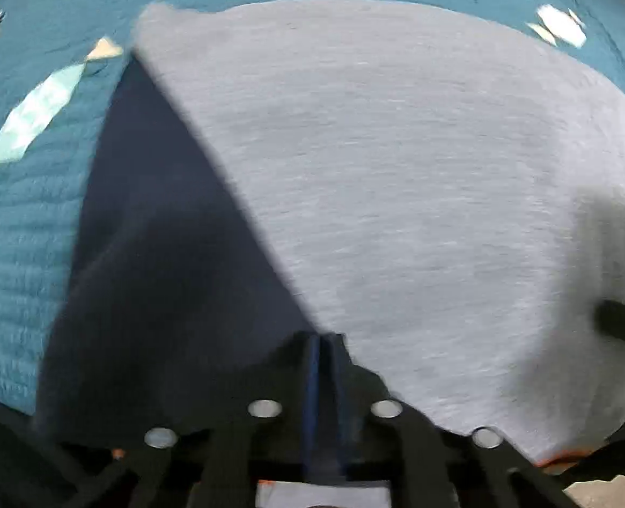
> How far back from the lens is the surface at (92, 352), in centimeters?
Maybe 10.9 cm.
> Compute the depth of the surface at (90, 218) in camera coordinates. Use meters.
Looks like 0.123 m.
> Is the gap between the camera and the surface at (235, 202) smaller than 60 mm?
no
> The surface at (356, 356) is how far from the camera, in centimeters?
Somewhere near 11.6 cm.
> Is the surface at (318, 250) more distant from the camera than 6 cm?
yes
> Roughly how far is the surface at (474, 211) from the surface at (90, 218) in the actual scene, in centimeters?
That's roughly 17.0 cm.
